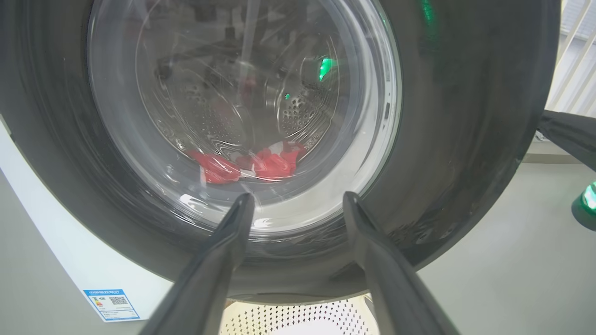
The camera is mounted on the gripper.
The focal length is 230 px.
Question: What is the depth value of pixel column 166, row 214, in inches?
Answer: 12.5 in.

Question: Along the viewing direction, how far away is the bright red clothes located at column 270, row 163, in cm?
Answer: 38.2 cm.

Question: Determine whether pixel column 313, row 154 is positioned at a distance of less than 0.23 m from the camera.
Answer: No.

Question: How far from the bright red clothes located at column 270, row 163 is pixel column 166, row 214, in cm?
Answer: 17.1 cm.

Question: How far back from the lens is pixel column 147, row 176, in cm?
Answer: 31.1 cm.

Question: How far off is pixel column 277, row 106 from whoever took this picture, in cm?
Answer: 34.7 cm.

